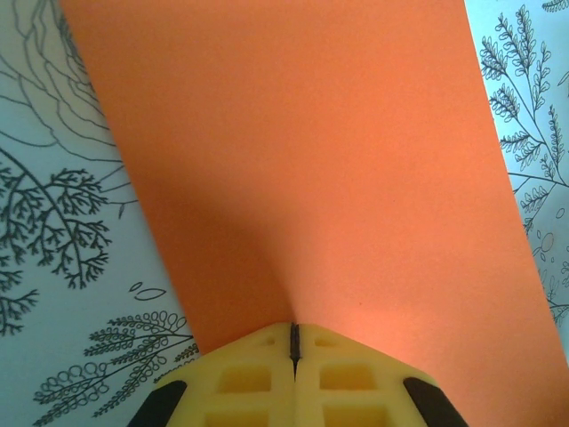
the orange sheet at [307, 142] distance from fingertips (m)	0.05
